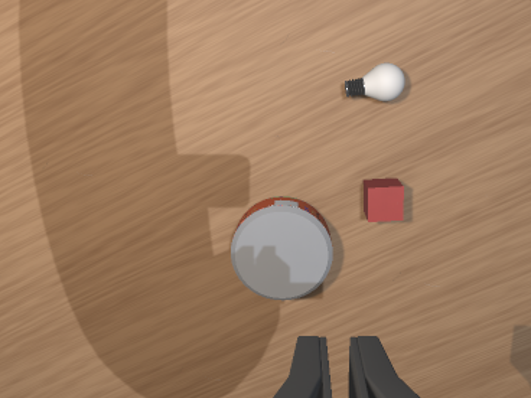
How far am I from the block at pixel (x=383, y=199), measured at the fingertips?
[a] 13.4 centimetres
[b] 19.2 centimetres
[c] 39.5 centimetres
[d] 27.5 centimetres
[d] 27.5 centimetres

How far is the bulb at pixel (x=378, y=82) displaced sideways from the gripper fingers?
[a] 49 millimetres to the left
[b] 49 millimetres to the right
[b] 49 millimetres to the right

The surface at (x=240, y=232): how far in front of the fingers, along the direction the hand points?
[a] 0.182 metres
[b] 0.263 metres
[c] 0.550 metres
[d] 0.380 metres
[b] 0.263 metres

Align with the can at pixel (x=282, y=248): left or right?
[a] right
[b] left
[b] left

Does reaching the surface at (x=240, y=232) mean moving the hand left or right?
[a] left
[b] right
[a] left

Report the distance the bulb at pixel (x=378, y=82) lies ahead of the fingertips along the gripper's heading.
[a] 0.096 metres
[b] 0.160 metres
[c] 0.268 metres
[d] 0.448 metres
[c] 0.268 metres

